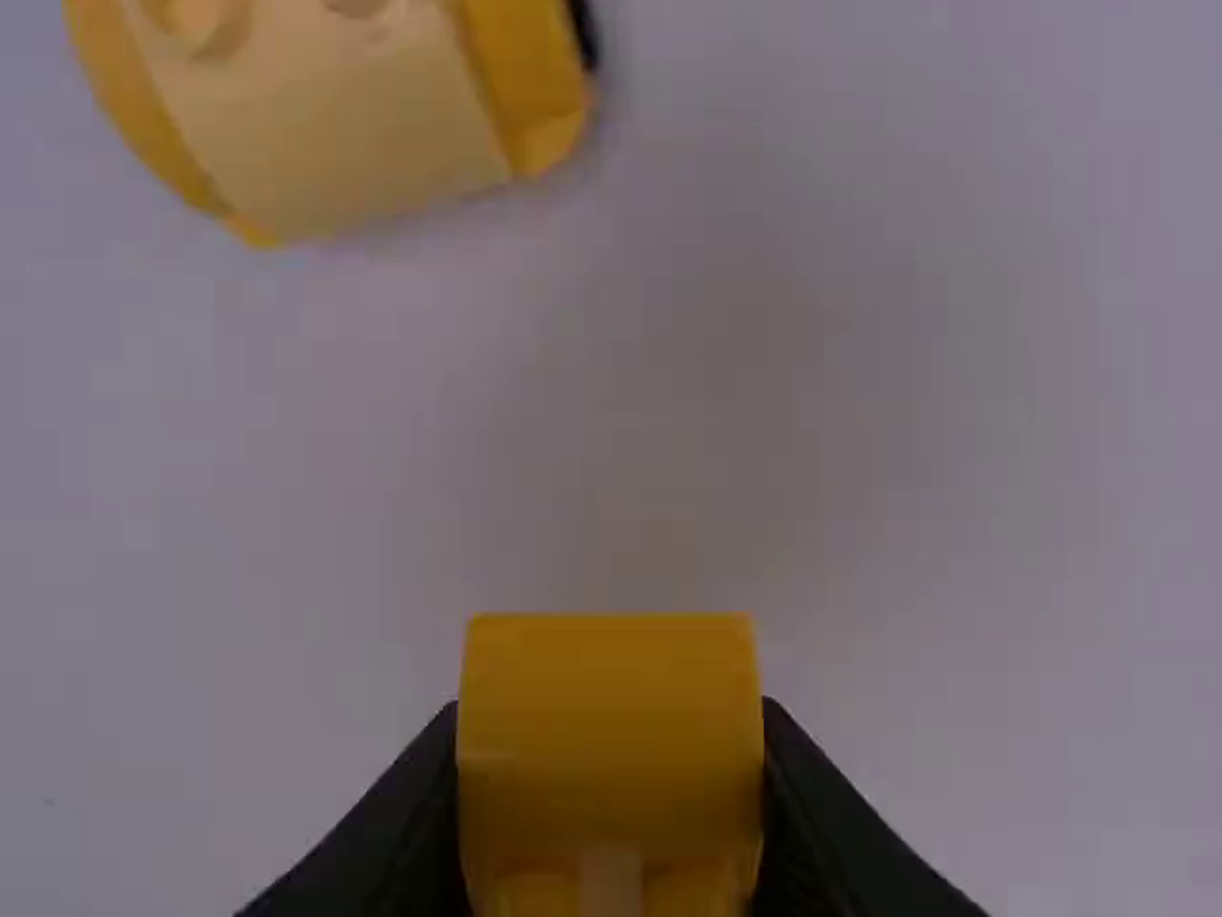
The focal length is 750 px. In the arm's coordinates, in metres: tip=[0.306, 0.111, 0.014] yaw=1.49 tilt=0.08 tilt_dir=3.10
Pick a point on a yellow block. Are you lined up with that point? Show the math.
Yellow block: at (611, 734)
Going straight down, the gripper lands at: (618, 742)
Gap right in the picture: about 0.000 m
Gap up in the picture: about 0.013 m
Picture right, in the arm's axes = (cos(yaw), sin(yaw)) = (cos(1.49), sin(1.49)) = (0.081, 0.997)
Picture up, in the arm's axes = (-sin(yaw), cos(yaw)) = (-0.997, 0.081)
Move = gap right * picture right + gap up * picture up = 0.000 * (0.081, 0.997) + 0.013 * (-0.997, 0.081) = (-0.013, 0.001) m
New position = tip + move = (0.306, 0.111) + (-0.013, 0.001) = (0.293, 0.112) m
Length of the move = sqrt((-0.013)^2 + 0.001^2) = 0.013 m
Lined up (within 0.02 m)? 0.013 < 0.02, so yes
